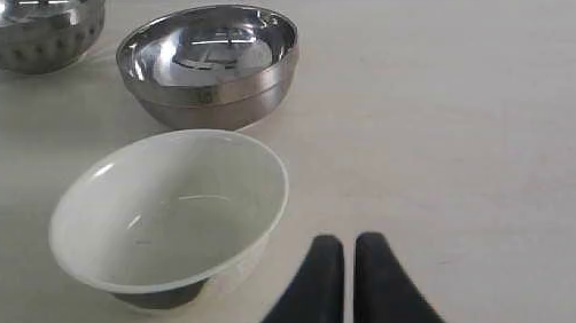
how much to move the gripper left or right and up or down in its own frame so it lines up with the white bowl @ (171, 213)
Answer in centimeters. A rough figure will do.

12 left; 12 down

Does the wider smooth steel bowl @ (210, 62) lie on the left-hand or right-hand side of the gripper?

left

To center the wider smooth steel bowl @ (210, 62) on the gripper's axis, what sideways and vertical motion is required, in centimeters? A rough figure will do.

12 left; 5 down

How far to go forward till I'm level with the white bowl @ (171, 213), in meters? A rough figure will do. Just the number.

0.24

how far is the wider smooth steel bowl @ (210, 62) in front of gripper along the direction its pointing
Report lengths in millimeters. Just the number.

387

